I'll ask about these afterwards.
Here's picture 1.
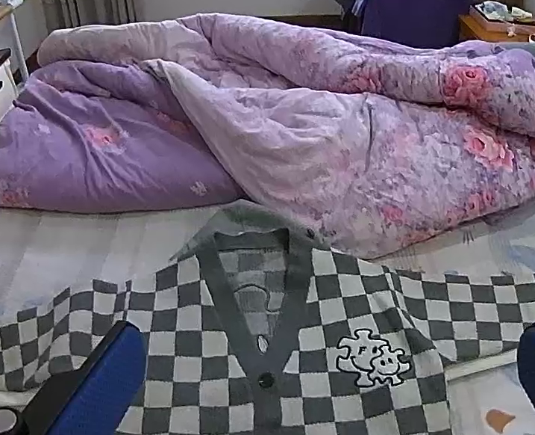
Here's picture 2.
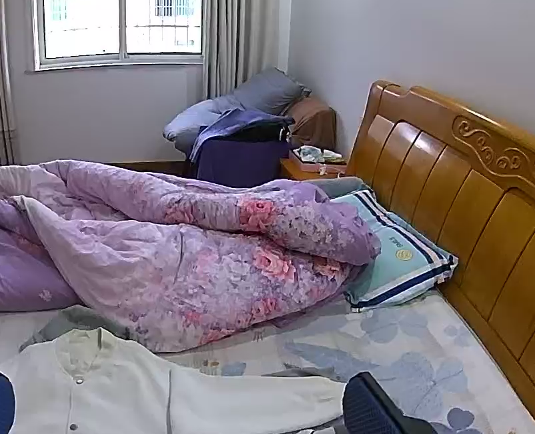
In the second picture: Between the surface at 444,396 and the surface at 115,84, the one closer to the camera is the surface at 444,396.
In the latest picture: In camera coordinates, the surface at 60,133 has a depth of 252 centimetres.
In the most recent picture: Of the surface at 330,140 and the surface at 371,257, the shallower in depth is the surface at 371,257.
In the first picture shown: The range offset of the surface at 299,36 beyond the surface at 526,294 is 39 centimetres.
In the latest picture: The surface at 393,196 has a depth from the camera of 132 centimetres.
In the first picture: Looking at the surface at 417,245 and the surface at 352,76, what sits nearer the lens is the surface at 417,245.
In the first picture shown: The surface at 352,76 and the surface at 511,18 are 107 centimetres apart.
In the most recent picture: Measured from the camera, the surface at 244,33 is 257 centimetres away.
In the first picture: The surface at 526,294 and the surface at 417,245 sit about 20 centimetres from each other.
